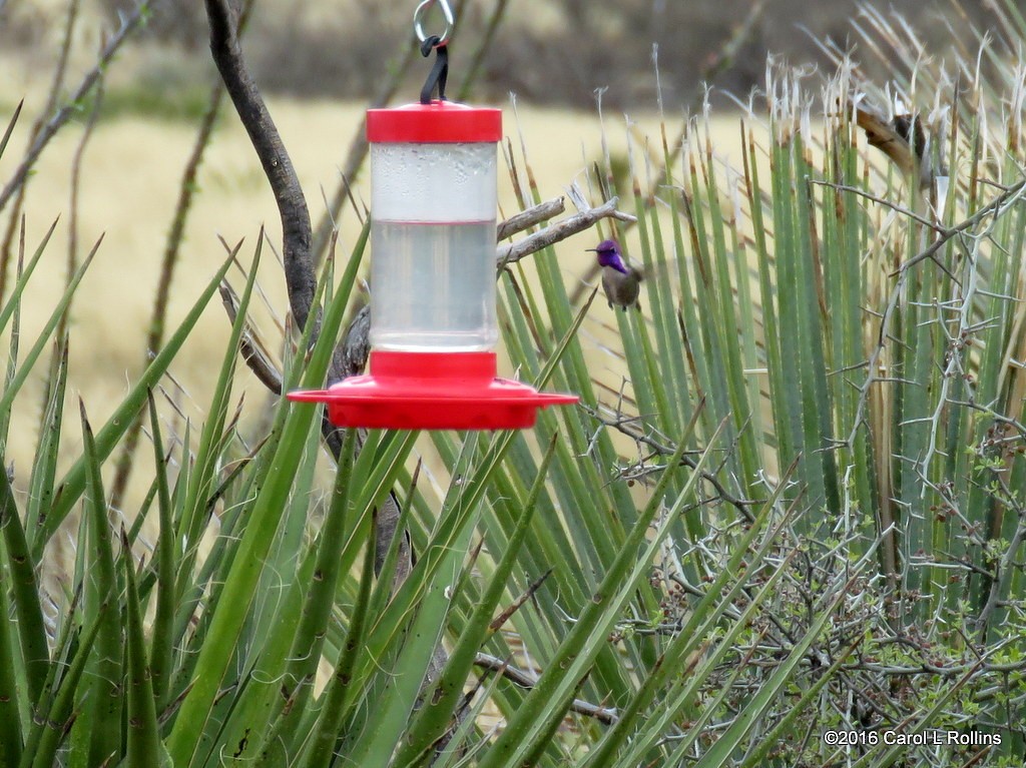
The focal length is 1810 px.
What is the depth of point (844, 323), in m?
1.468
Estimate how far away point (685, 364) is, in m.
1.524
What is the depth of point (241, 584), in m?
0.938
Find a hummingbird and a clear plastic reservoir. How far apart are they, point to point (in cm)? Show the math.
Hummingbird: at (617, 275), depth ≈ 151.6 cm
Clear plastic reservoir: at (432, 246), depth ≈ 104.5 cm
Offset in the image plane ≈ 13.5 cm
Depth offset = 151.6 − 104.5 = 47.1 cm
Distance = √(offset in the image plane² + depth offset²) = √(13.5² + 47.1²) = 49.0 cm
